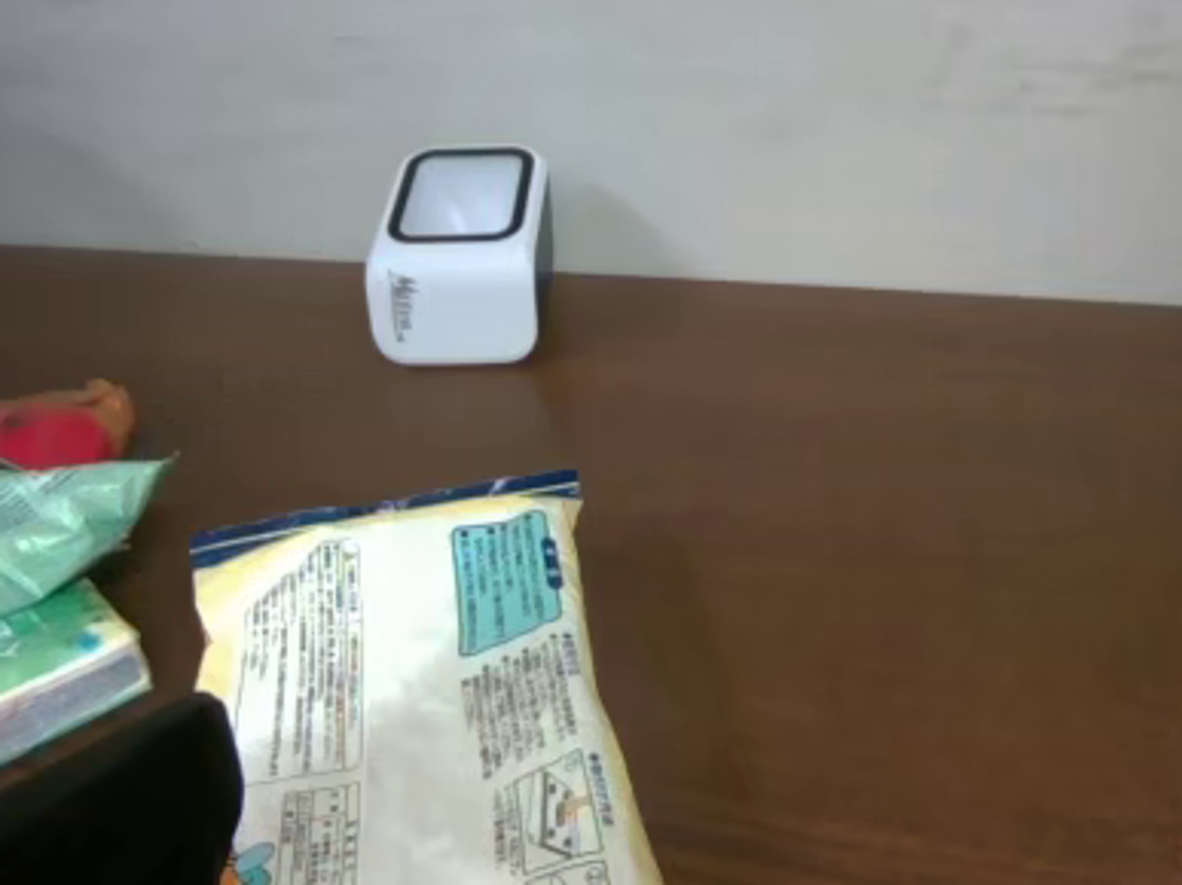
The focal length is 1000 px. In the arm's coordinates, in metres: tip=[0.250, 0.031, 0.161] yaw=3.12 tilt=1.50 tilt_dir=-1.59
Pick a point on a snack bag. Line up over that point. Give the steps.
Snack bag: at (438, 822)
Where the gripper would land: below the picture
Gap right in the picture ≈ -0.076 m
Gap up in the picture ≈ 0.102 m
Picture right, in the arm's axes = (cos(yaw), sin(yaw)) = (cos(3.12), sin(3.12)) = (-1.000, 0.022)
Picture up, in the arm's axes = (-sin(yaw), cos(yaw)) = (-0.022, -1.000)
Move = gap right × picture right + gap up × picture up = -0.076 × (-1.000, 0.022) + 0.102 × (-0.022, -1.000) = (0.074, -0.104) m
New position = tip + move = (0.250, 0.031) + (0.074, -0.104) = (0.324, -0.073) m
Distance to move = √(0.074² + (-0.104)²) = 0.128 m
Lined up before the move (within 0.02 m)? 0.128 ≥ 0.02, so no
